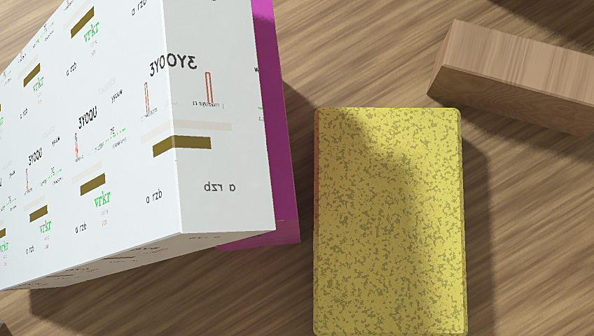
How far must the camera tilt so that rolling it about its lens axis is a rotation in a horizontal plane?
11°
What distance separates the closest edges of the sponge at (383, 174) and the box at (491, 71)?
1.1 centimeters
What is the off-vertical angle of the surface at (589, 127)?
0°
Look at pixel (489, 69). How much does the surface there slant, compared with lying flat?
0°
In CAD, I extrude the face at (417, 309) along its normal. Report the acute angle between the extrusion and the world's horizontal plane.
90°
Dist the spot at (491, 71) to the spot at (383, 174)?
6.1 centimeters
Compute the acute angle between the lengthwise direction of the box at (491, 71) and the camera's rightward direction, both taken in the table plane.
16°
